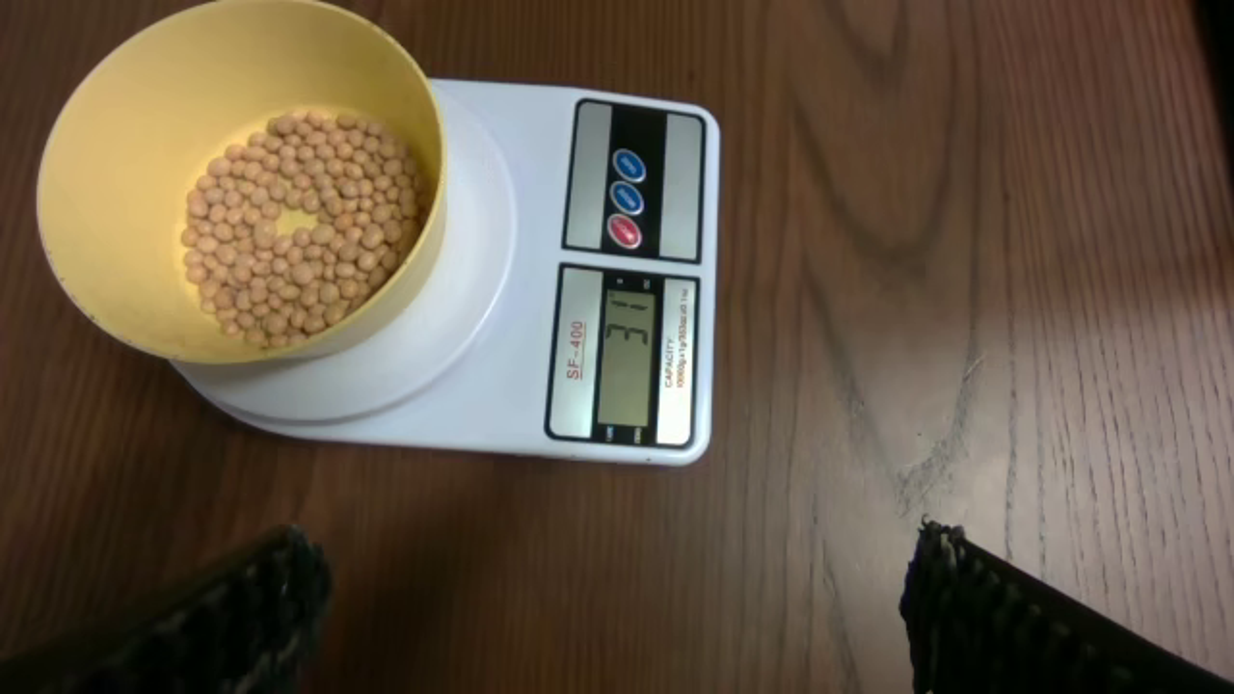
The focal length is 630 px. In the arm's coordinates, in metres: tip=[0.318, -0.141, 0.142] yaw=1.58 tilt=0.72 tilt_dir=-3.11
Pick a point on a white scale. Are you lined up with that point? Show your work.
White scale: at (542, 357)
Going straight down, the gripper lands at: (627, 536)
Gap right in the image ≈ -0.031 m
Gap up in the image ≈ 0.065 m
Image right, in the arm's axes = (cos(yaw), sin(yaw)) = (cos(1.58), sin(1.58)) = (-0.009, 1.000)
Image up, in the arm's axes = (-sin(yaw), cos(yaw)) = (-1.000, -0.009)
Move = gap right * image right + gap up * image up = -0.031 * (-0.009, 1.000) + 0.065 * (-1.000, -0.009) = (-0.065, -0.032) m
Target = tip + move = (0.318, -0.141) + (-0.065, -0.032) = (0.253, -0.173) m
Distance to move = sqrt((-0.065)^2 + (-0.032)^2) = 0.072 m
Lined up (within 0.02 m)? 0.072 >= 0.02, so no
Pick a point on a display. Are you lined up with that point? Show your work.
Display: at (627, 305)
Going straight down, the gripper lands at: (627, 536)
Gap right in the image ≈ 0.000 m
Gap up in the image ≈ 0.087 m
Image right, in the arm's axes = (cos(yaw), sin(yaw)) = (cos(1.58), sin(1.58)) = (-0.009, 1.000)
Image up, in the arm's axes = (-sin(yaw), cos(yaw)) = (-1.000, -0.009)
Move = gap right * image right + gap up * image up = 0.000 * (-0.009, 1.000) + 0.087 * (-1.000, -0.009) = (-0.087, -0.001) m
Target = tip + move = (0.318, -0.141) + (-0.087, -0.001) = (0.231, -0.142) m
Distance to move = sqrt((-0.087)^2 + (-0.001)^2) = 0.087 m
Lined up (within 0.02 m)? 0.087 >= 0.02, so no
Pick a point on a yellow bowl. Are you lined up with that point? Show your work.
Yellow bowl: at (234, 64)
Going straight down, the gripper lands at: (627, 536)
Gap right in the image ≈ -0.135 m
Gap up in the image ≈ 0.156 m
Image right, in the arm's axes = (cos(yaw), sin(yaw)) = (cos(1.58), sin(1.58)) = (-0.009, 1.000)
Image up, in the arm's axes = (-sin(yaw), cos(yaw)) = (-1.000, -0.009)
Move = gap right * image right + gap up * image up = -0.135 * (-0.009, 1.000) + 0.156 * (-1.000, -0.009) = (-0.155, -0.136) m
Target = tip + move = (0.318, -0.141) + (-0.155, -0.136) = (0.163, -0.277) m
Distance to move = sqrt((-0.155)^2 + (-0.136)^2) = 0.206 m
Lined up (within 0.02 m)? 0.206 >= 0.02, so no
